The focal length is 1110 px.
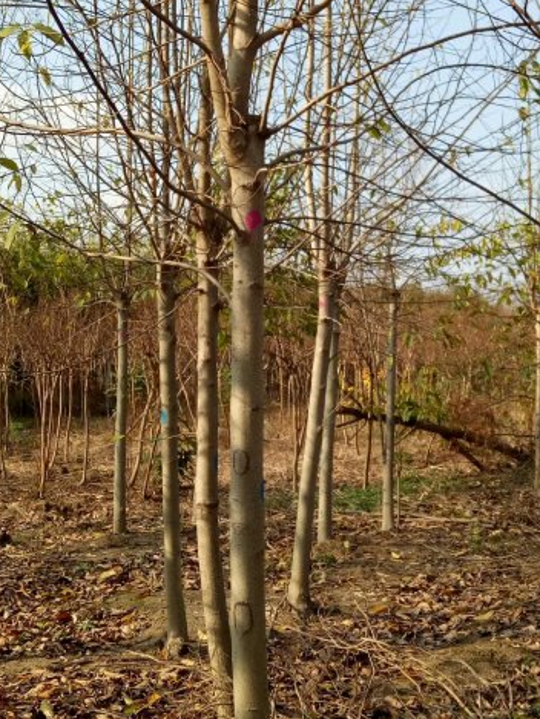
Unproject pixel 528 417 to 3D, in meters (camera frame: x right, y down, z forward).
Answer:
(3.13, 0.70, 13.29)

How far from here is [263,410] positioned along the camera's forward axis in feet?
11.2

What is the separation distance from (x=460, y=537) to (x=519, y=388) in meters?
4.20

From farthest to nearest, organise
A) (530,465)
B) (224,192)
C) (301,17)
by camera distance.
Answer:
(530,465)
(224,192)
(301,17)

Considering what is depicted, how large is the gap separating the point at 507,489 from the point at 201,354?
24.0ft

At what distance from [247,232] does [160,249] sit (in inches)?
101

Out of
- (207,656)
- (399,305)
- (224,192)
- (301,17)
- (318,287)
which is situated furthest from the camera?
(399,305)

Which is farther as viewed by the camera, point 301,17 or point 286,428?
point 286,428

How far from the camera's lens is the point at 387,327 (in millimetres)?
10703

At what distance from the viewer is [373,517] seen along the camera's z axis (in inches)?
428

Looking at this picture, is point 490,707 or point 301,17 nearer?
point 301,17

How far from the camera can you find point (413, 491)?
12.3 metres

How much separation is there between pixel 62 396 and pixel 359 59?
417 inches

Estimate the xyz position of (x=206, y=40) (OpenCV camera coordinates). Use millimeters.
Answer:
(-202, -1020, 3526)

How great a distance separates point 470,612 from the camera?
23.9 feet

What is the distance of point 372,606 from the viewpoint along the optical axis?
7.50m

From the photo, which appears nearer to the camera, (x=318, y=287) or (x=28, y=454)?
(x=318, y=287)

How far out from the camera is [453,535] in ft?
32.0

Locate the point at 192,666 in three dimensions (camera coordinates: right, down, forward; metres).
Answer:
(-0.40, 1.60, 5.91)

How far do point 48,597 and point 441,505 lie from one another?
4739 millimetres

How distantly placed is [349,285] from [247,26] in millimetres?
5967

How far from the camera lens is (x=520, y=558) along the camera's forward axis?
853 cm

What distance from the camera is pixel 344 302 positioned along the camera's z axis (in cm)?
942
